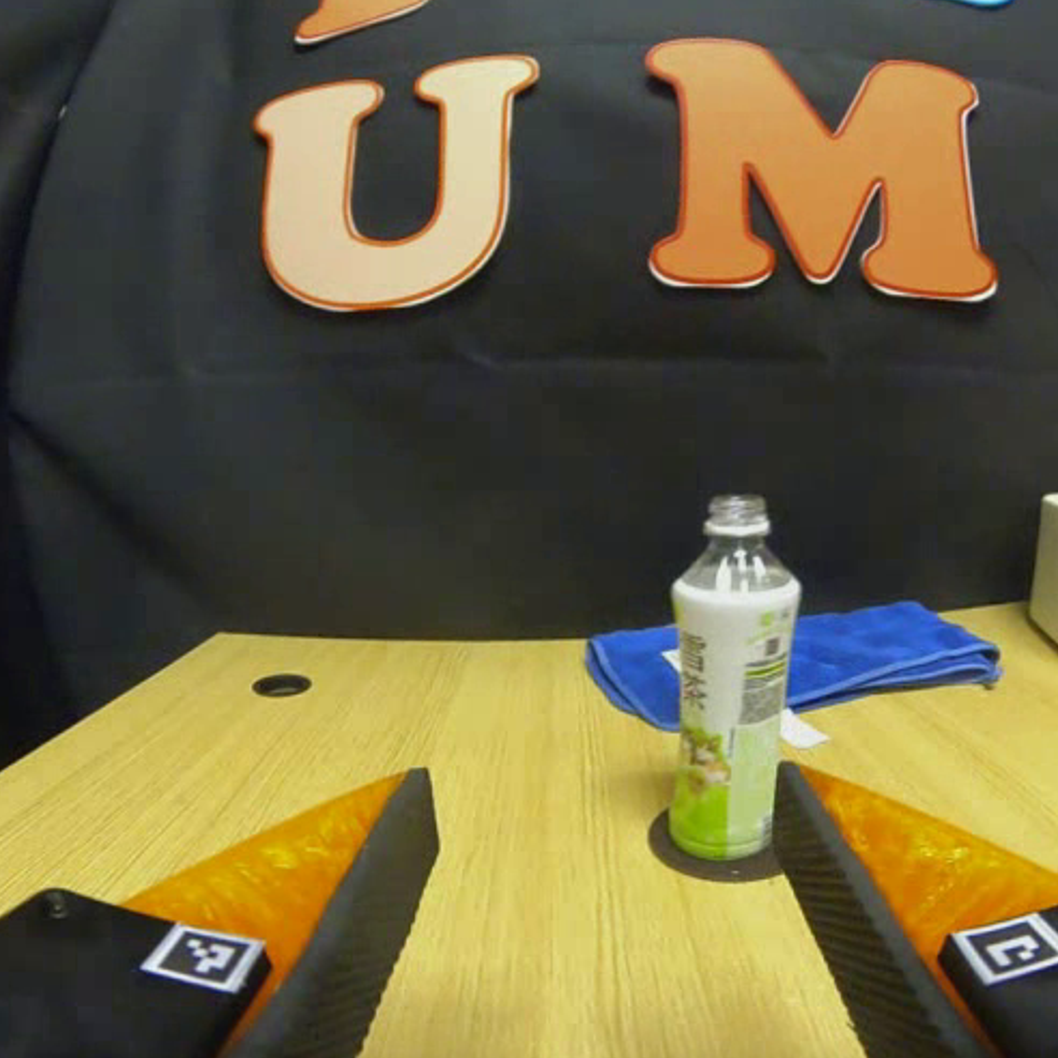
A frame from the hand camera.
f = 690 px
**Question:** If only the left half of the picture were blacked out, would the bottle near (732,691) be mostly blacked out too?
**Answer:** no

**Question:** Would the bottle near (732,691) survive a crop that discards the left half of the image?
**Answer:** yes

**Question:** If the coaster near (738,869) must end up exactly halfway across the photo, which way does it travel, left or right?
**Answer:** left

